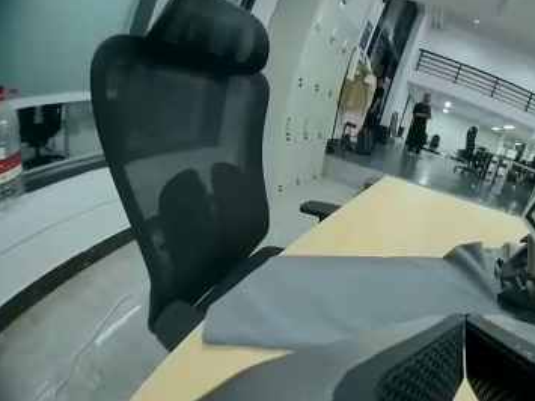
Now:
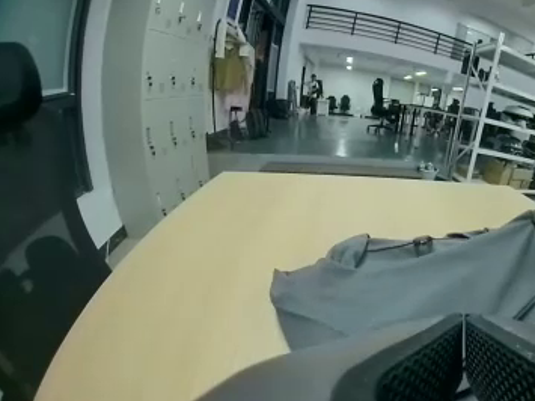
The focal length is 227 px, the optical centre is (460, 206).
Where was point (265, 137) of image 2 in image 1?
[369, 155]
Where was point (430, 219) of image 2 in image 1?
out of view
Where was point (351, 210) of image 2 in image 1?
[491, 227]
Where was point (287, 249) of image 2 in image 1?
[463, 237]
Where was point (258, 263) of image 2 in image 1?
[450, 239]
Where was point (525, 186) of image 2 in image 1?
out of view
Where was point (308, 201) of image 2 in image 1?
[460, 213]
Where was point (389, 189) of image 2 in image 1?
[508, 220]
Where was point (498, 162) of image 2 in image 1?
out of view
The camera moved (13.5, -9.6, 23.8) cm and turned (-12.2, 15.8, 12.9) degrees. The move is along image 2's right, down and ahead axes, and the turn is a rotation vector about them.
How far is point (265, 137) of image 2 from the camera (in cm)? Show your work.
Same point in image 1: (369, 155)
Lens distortion: too large to triangulate
Depth ~ 273.4 cm
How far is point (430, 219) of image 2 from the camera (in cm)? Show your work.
Same point in image 1: out of view, so can't triangulate
Depth ~ 52.1 cm
